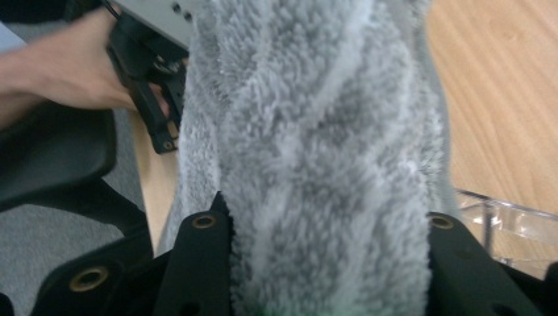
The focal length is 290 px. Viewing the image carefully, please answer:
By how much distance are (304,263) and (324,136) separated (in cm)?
2.8

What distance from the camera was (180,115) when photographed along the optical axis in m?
0.21

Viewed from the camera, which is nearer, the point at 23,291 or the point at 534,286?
the point at 534,286

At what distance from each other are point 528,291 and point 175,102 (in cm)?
20.9

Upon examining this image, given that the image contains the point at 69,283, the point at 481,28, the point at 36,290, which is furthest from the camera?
the point at 36,290

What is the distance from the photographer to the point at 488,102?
26.6cm

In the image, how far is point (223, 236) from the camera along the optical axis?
0.07 m

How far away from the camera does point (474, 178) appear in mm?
247

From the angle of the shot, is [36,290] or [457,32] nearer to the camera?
[457,32]

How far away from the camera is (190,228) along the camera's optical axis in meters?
0.07

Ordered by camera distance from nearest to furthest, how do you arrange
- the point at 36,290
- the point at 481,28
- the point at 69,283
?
the point at 69,283 < the point at 481,28 < the point at 36,290

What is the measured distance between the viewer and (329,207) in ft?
0.20

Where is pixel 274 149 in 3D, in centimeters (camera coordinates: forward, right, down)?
(6.6, -0.1, -0.2)

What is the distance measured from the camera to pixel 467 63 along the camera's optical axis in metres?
0.28

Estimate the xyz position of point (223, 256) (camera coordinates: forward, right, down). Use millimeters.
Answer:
(63, -12, 22)

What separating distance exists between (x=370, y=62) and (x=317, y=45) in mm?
12

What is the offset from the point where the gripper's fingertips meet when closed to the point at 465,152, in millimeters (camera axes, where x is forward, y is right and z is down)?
(142, 159, -11)

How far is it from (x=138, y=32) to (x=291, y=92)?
15.9 cm

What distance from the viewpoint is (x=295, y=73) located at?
0.207ft

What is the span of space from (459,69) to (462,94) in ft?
0.09

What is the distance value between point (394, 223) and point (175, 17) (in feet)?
0.54

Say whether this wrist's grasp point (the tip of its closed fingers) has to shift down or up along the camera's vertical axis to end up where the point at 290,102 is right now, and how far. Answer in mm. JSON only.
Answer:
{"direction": "up", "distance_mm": 19}

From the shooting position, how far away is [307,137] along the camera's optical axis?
6.4 cm

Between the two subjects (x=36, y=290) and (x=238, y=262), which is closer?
(x=238, y=262)

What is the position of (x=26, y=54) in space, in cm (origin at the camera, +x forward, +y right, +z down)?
(21.0, -18.6, -7.6)

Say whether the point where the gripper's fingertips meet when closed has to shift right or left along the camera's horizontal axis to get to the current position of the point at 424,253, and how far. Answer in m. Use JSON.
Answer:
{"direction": "right", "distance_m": 0.023}

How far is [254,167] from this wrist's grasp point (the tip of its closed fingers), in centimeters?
4.7
